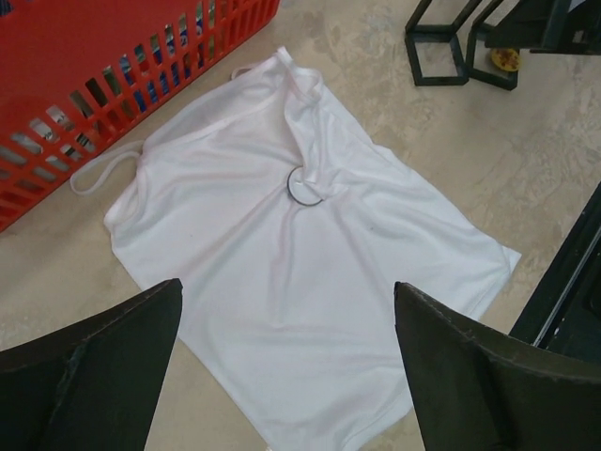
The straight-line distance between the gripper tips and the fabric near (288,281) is 217 millimetres.
